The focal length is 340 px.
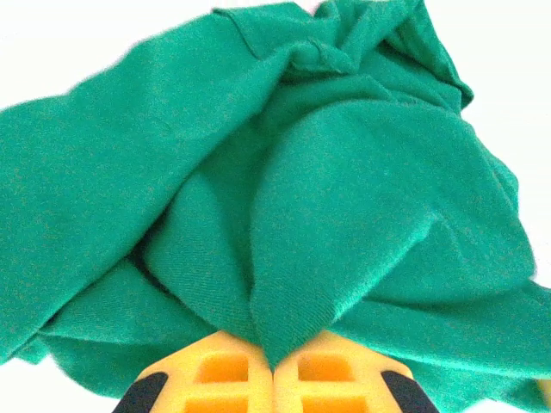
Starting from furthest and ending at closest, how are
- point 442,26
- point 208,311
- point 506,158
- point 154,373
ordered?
point 506,158 > point 442,26 > point 208,311 > point 154,373

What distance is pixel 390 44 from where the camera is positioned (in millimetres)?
210

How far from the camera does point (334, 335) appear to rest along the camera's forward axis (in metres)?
0.077

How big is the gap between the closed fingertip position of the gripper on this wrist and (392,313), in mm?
35

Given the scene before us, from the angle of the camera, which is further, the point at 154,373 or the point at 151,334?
the point at 151,334

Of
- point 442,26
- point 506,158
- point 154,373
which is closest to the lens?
point 154,373

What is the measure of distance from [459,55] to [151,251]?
298 millimetres

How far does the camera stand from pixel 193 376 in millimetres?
64

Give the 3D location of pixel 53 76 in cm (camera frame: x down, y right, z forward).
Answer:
(-6.4, -10.5, 16.2)

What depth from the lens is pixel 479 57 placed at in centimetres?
29.1

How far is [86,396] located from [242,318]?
0.138 m

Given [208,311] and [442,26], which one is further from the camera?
[442,26]

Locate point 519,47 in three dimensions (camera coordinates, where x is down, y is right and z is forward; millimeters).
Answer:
(-150, 234, 314)

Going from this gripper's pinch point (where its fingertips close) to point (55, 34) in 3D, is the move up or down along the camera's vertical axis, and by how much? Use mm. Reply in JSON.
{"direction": "up", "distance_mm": 119}

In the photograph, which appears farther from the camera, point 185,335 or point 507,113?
point 507,113

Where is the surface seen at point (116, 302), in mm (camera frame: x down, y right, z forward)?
(28, -46, 100)

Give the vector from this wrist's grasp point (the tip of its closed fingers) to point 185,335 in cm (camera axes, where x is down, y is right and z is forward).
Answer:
(0.1, -2.5, 0.2)

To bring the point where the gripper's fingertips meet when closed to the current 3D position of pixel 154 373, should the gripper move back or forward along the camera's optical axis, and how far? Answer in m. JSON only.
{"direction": "back", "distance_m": 0.029}

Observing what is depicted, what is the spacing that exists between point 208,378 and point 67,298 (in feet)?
0.177

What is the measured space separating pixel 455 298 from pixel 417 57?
0.164 meters

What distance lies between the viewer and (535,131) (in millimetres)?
324

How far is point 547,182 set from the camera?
0.332 m

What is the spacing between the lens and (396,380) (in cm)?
6.1

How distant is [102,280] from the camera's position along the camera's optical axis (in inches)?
4.10

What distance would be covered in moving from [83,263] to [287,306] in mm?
65

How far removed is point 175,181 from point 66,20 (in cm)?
12.0

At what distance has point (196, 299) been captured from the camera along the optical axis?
0.088 m
